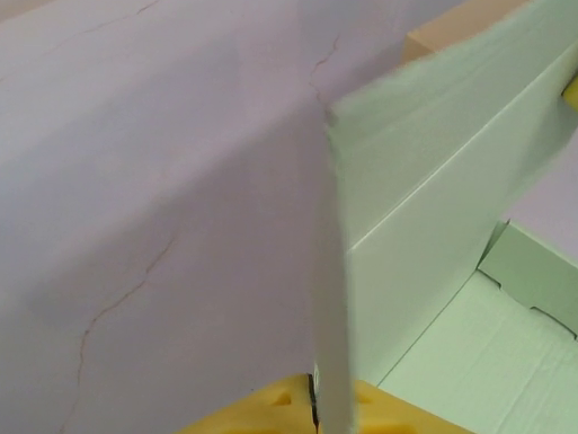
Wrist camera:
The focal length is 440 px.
Query: Quick one: depth of point x=513, y=344?
[A] 0.06 metres
[B] 0.22 metres
[C] 0.11 metres
[D] 0.03 metres
Result: B
Query: between point x=249, y=93 and point x=0, y=348 which is further from camera
[A] point x=0, y=348
[B] point x=249, y=93
Result: B
Query: Distance from point x=310, y=68 to point x=389, y=15?
[A] 0.05 metres
[B] 0.10 metres
[C] 0.20 metres
Result: B
Query: how far between point x=249, y=93 and point x=513, y=344
[A] 0.25 metres
[B] 0.46 metres
Result: A
Query: What depth would a depth sensor at the camera report for point x=199, y=156?
[A] 0.30 metres
[B] 0.60 metres
Result: A
Query: i need the depth for point x=310, y=68
[A] 0.09 metres
[B] 0.18 metres
[C] 0.36 metres
Result: C
Query: How far does the camera sit from point x=389, y=15?
[A] 0.27 metres
[B] 0.40 metres
[C] 0.19 metres
Result: B
